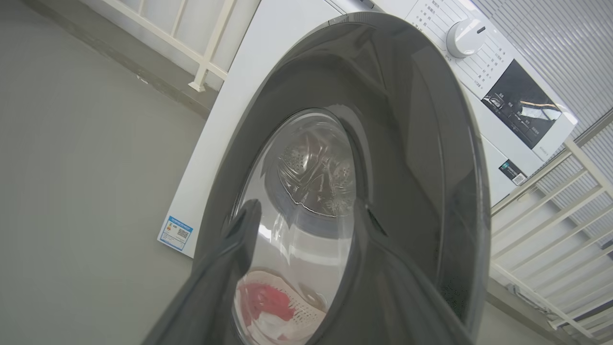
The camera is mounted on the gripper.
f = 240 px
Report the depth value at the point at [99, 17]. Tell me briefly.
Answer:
108.6 centimeters, roughly.
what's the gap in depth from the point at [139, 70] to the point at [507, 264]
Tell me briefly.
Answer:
Just about 41.5 centimeters.
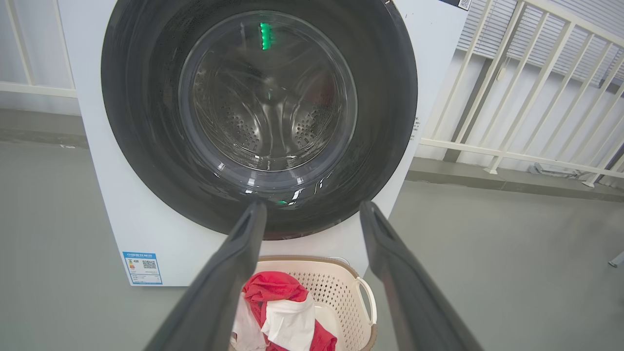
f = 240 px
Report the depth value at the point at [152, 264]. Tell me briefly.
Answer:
50.3 centimeters, roughly.
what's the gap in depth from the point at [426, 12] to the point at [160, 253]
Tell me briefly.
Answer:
Just about 15.3 centimeters.
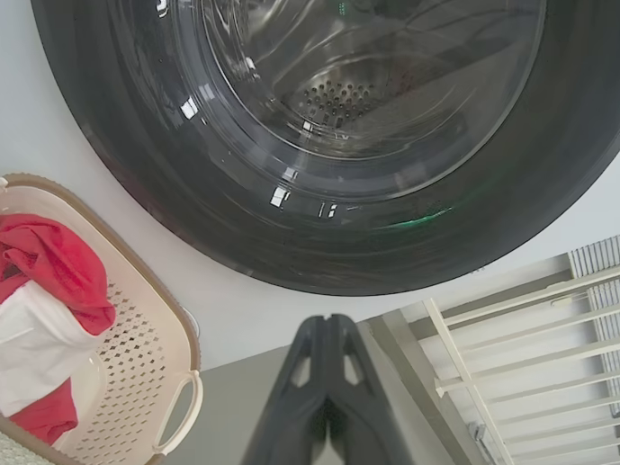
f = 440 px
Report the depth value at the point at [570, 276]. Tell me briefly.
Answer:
143.3 centimeters, roughly.
